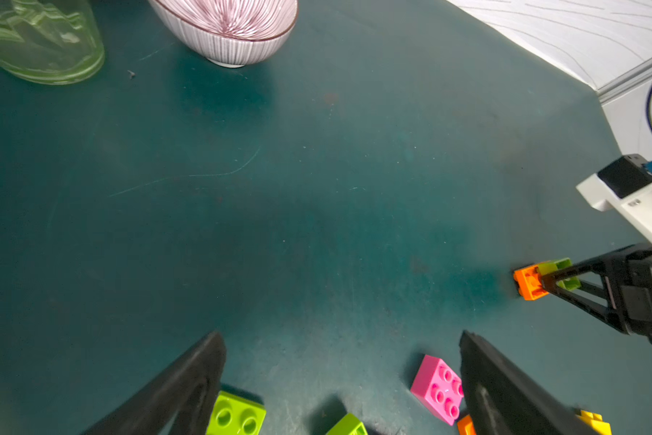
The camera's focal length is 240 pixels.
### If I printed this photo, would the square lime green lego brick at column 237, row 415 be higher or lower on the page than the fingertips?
Lower.

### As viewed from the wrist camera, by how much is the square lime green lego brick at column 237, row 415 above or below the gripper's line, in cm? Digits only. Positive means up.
-8.1

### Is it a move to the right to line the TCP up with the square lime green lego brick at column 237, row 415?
Nope.

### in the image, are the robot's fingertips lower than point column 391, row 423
Nope.

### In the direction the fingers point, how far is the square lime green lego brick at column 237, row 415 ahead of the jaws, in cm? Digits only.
1.6

